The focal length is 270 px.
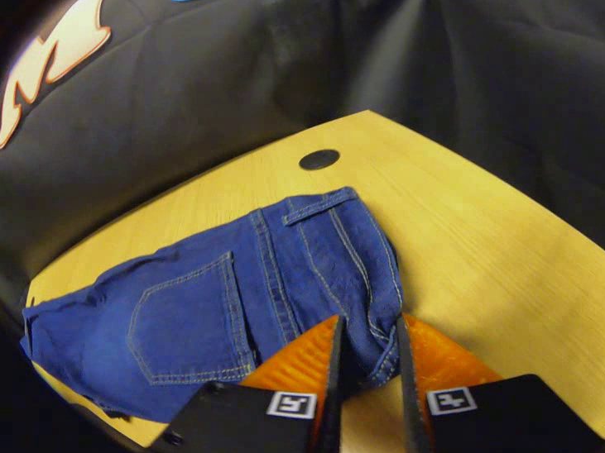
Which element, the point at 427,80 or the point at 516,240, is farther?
the point at 427,80

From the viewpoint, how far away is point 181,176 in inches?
17.86

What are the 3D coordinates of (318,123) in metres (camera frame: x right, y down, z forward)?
(0.022, -0.221, 0.468)

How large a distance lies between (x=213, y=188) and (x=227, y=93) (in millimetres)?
178

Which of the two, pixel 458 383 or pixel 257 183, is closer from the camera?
pixel 458 383

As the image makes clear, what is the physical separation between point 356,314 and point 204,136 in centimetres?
41.1

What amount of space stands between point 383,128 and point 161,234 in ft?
1.223

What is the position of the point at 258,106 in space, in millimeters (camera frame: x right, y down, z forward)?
(-86, -226, 406)

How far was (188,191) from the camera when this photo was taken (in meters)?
0.409

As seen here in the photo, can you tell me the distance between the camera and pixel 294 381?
81mm

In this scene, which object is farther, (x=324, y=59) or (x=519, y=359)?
(x=324, y=59)

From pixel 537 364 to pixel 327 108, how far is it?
51.6cm

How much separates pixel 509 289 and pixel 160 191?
54.5 centimetres

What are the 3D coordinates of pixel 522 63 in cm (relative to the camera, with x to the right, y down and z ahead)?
(42.4, -38.9, 29.6)

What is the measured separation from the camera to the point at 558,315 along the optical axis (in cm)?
9.7

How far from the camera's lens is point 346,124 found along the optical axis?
1.412 ft

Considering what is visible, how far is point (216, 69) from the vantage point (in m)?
0.338

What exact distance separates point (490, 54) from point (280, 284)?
64.2 cm

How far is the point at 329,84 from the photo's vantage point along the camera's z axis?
424 millimetres

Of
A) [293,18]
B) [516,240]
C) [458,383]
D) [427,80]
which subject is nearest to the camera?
[458,383]

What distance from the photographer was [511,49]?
0.963 feet

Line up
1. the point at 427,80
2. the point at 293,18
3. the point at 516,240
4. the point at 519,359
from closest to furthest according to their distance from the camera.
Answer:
the point at 519,359 < the point at 516,240 < the point at 293,18 < the point at 427,80

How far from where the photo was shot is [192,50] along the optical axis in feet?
0.988
